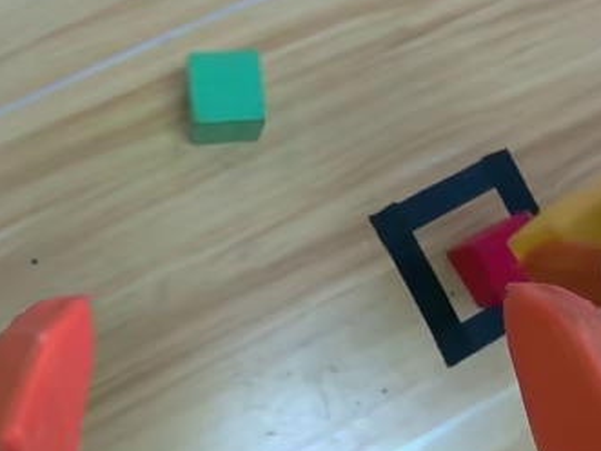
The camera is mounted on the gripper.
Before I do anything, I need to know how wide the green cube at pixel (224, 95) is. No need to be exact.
Approx. 4 centimetres.

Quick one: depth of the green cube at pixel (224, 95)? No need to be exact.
Approx. 39 centimetres.

